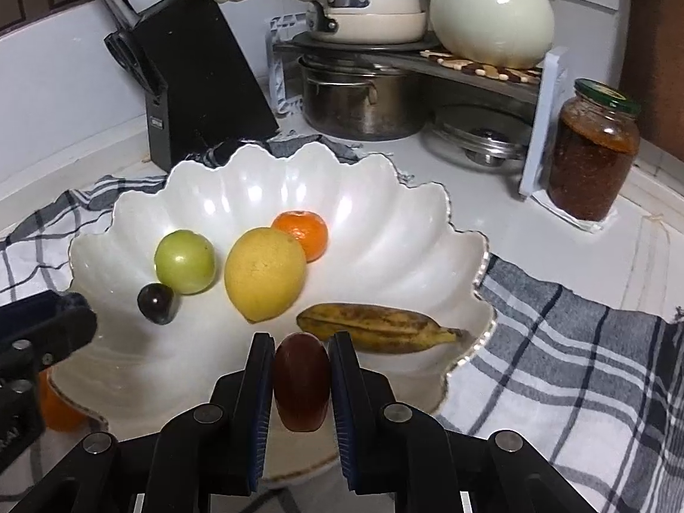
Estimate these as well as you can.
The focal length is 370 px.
For a robot that picked up the scalloped white bowl at (396, 252), which way would it carry it to reach the lemon, left or right in the frame?
Answer:
left
Does the lemon exceed the width that fits between gripper fingers opened to 80 mm?
Answer:
no
The lemon: which way does the small banana have to move to get there, right or left?
Answer:
left
Assuming the small banana stays put, should the scalloped white bowl at (396, 252) be carried down or up in the picture to reach it?
Answer:
down
